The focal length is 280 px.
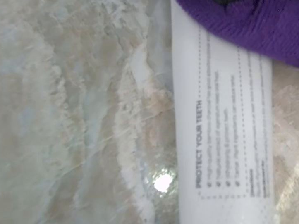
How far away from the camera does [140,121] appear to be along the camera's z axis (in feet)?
0.380

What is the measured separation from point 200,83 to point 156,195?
43 millimetres

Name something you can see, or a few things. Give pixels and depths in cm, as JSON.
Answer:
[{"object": "tube", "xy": [225, 133], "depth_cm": 8.6}]

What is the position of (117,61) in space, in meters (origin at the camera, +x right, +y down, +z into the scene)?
(-0.012, -0.020, 0.123)

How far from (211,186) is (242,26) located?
0.051m

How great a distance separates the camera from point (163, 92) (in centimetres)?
11.6

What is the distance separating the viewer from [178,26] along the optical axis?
109 millimetres

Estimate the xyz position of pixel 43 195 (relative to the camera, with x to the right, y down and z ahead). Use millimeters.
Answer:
(-36, 28, 117)

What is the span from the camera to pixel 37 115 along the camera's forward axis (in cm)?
12.5

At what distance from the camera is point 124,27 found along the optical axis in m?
0.126

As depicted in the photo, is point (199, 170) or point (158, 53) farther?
point (158, 53)

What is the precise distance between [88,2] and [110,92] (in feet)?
0.132

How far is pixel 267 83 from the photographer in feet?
0.310

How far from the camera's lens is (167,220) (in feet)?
0.346

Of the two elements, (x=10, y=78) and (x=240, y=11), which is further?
(x=10, y=78)

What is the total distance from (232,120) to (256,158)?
0.014m

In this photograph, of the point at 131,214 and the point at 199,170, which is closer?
the point at 199,170

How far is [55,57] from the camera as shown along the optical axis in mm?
129
